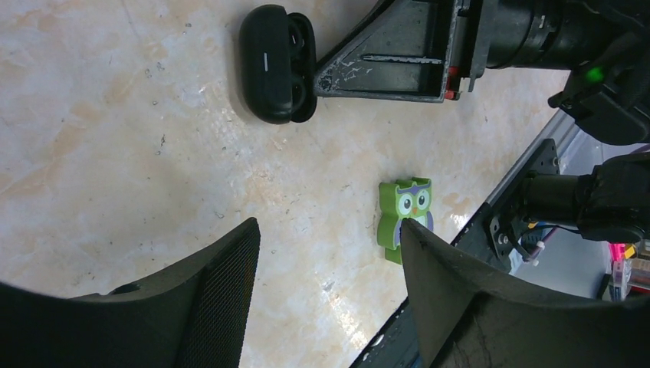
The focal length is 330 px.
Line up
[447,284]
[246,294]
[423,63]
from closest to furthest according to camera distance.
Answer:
[447,284] < [246,294] < [423,63]

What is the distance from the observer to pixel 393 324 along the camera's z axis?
308 mm

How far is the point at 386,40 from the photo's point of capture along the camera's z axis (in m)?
0.198

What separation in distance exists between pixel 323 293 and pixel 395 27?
0.192 metres

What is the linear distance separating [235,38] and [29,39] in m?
0.095

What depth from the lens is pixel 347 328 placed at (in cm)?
27.5

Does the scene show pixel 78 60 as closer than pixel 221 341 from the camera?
No

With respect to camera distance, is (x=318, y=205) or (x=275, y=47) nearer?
(x=275, y=47)

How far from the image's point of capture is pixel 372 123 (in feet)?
0.882

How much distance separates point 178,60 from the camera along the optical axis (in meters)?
0.179

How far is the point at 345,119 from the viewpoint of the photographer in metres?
0.252

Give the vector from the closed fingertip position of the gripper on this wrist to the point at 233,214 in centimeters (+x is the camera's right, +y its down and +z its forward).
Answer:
(-6.0, -0.1, 5.7)

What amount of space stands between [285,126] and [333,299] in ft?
0.458

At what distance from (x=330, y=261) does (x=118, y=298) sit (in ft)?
0.670

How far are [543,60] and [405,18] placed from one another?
0.110 meters

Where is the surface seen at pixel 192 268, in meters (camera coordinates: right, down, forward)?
(-0.037, 0.023, 0.088)

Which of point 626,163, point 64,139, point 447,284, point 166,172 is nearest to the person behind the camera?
point 447,284

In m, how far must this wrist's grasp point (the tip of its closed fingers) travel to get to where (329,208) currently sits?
0.101

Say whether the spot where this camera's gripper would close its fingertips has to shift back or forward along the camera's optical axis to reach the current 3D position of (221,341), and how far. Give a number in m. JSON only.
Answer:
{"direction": "back", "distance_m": 0.054}

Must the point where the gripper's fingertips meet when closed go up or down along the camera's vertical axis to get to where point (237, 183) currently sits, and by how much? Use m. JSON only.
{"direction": "up", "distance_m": 0.020}

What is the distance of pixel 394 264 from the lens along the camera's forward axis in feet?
0.991

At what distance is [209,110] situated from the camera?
19.1 cm

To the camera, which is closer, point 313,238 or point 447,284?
point 447,284

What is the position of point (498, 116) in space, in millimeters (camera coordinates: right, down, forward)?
(199, -80, 391)

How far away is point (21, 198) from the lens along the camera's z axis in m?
0.146

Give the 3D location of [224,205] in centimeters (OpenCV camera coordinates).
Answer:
(-6.5, 1.3, 20.2)

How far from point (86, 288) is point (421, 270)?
16.2cm
